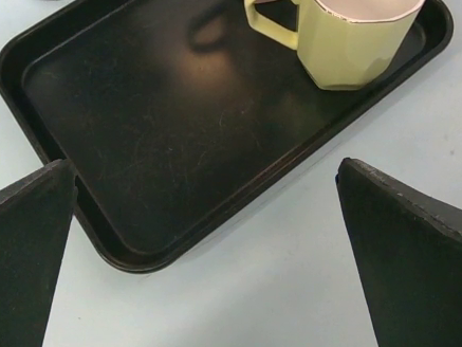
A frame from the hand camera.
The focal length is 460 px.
**If you covered the right half of this photo with your hand, would most of the tray @ (152, 92) still be visible?**
yes

**Could the gripper sweep through the whole right half of the photo and hit the part of the tray @ (152, 92)?**
no

